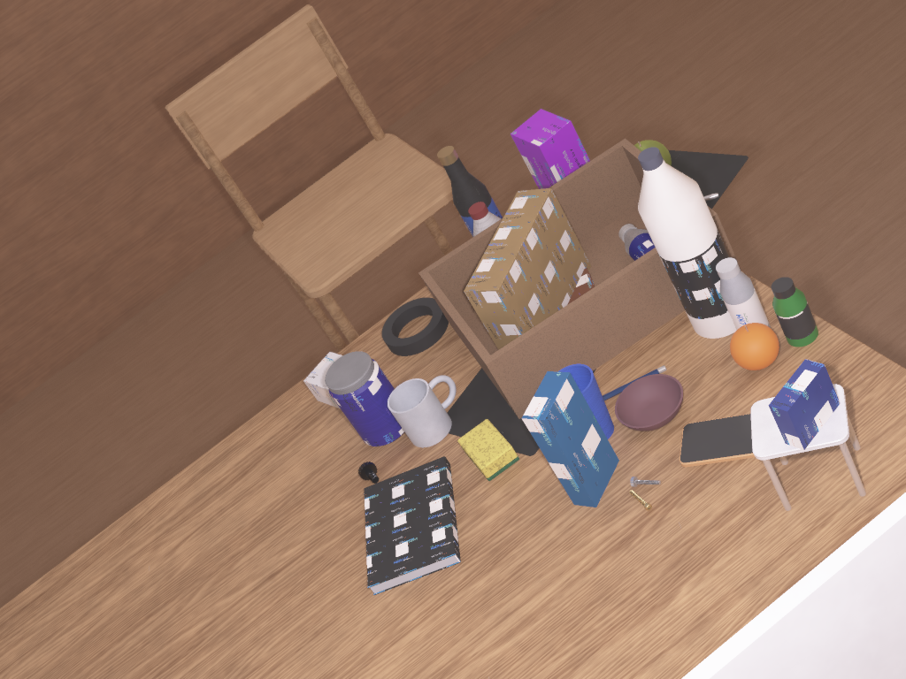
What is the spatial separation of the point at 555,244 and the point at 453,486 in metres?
0.416

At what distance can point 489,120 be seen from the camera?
428.0cm

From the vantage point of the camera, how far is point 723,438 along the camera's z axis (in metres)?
1.873

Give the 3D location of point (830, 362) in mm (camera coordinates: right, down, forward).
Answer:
(510, 30, 1897)

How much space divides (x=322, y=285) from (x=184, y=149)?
50.48 inches

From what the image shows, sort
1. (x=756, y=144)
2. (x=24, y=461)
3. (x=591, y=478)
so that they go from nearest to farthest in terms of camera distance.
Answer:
(x=591, y=478)
(x=756, y=144)
(x=24, y=461)

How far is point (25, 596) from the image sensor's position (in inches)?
91.18

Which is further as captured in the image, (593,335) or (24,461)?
(24,461)

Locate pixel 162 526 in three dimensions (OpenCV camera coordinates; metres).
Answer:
(-0.473, 0.305, 2.287)

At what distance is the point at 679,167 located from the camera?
7.750 ft

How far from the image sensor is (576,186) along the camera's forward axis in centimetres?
227.0

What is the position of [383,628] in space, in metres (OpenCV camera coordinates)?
(-0.095, 0.393, 1.911)

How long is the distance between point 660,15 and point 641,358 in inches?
96.78

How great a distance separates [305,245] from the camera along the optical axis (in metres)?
3.313

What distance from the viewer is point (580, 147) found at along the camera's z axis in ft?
7.686

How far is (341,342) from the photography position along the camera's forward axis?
370.7 cm

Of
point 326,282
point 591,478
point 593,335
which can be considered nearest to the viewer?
point 591,478

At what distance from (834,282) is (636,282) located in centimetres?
122.5

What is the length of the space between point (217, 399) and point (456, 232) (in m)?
0.808

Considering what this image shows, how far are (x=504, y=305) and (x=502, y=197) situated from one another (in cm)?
191.4

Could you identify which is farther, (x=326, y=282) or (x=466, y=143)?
(x=466, y=143)

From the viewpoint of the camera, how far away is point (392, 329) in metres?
2.357
